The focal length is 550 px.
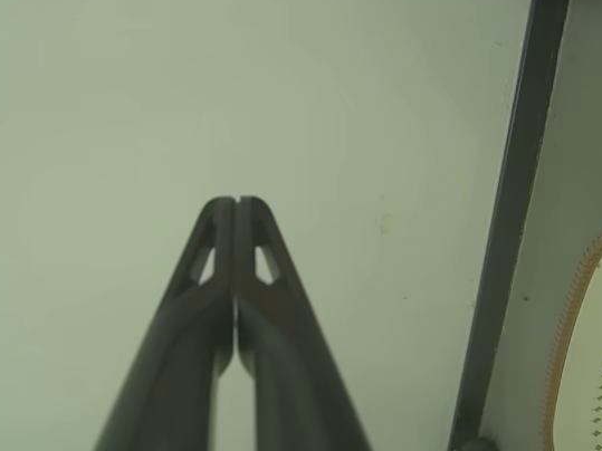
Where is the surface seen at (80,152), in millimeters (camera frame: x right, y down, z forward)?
(-257, -85, 619)

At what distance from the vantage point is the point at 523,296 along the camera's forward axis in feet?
2.744

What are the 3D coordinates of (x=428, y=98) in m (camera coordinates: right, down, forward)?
(0.157, -0.159, 0.691)

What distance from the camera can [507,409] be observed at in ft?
2.998

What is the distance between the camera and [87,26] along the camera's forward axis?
0.556m

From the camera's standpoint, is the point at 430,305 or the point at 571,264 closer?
the point at 571,264

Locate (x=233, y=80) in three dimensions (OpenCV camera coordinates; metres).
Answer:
(-0.078, -0.168, 0.624)

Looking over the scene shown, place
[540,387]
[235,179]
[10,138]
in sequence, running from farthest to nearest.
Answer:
[540,387], [235,179], [10,138]

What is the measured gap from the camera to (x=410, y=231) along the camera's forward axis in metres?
0.783

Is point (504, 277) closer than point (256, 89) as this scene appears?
No

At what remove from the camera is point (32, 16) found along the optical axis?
538 mm

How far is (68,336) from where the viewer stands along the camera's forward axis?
0.736 metres

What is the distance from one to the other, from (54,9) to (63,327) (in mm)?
414

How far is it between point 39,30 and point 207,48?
0.177 metres

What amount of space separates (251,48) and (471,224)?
0.404 m

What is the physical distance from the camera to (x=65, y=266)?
2.246 ft

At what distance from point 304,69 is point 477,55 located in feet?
0.711

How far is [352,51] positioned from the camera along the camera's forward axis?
63.9 cm

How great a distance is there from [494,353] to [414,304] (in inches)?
7.23

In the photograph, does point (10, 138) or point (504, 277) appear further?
point (504, 277)

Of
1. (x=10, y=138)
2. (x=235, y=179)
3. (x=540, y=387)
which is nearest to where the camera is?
(x=10, y=138)

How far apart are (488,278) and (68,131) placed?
0.627 metres

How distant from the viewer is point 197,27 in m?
0.585
